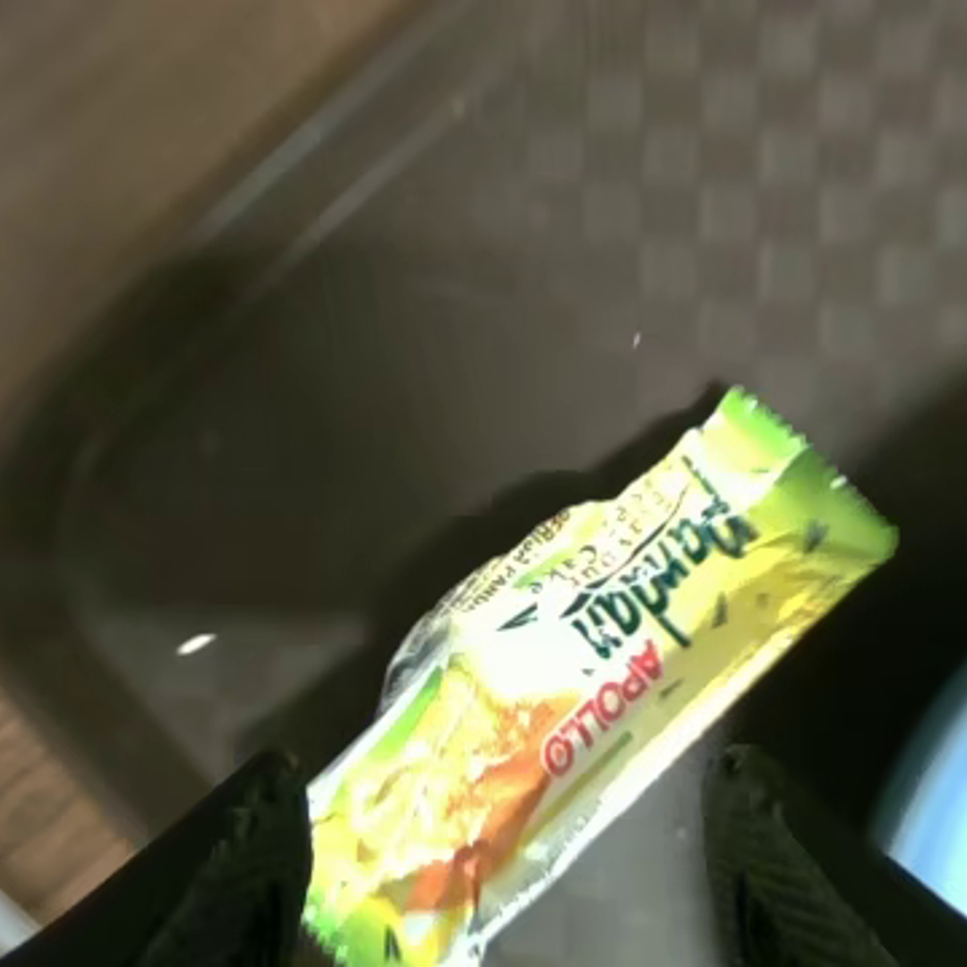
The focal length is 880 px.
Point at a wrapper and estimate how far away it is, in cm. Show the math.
Position in the image: (573, 667)
Opposite edges: (459, 587), (651, 782)
Span in pixels = sqrt((651 - 459)^2 + (782 - 587)^2) = 274 px
True span: about 5.3 cm
Depth = focal length * true span / span in pixels = 880 * 5.3 / 274 = 17.0 cm
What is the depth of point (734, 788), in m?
0.09
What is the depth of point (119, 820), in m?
0.18
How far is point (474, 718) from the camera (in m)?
0.17
